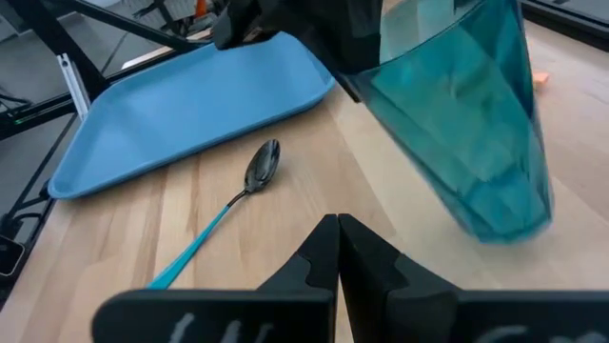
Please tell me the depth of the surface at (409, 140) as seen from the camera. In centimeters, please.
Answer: 16.5 cm
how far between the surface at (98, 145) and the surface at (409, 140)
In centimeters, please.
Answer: 53.8 cm
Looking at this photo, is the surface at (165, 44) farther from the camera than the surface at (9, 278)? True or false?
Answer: true
